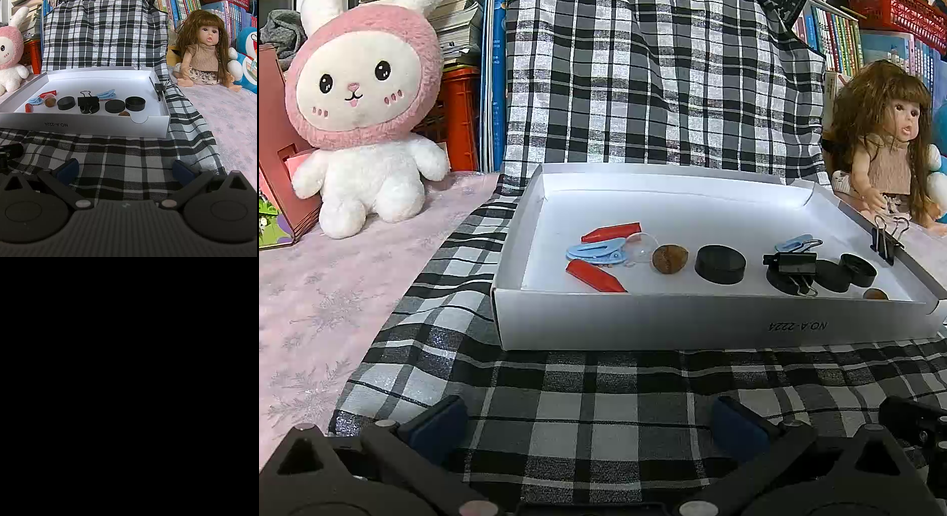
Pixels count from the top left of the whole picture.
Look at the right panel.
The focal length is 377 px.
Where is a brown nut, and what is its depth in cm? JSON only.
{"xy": [669, 259], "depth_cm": 23.3}
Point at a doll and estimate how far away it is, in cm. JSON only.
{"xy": [890, 145], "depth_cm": 34.1}
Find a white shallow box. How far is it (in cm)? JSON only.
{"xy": [694, 326], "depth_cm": 17.5}
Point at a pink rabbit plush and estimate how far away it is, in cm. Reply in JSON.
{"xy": [367, 120], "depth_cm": 27.2}
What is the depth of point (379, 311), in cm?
21.1
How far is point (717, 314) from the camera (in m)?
0.171
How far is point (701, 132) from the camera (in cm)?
38.2
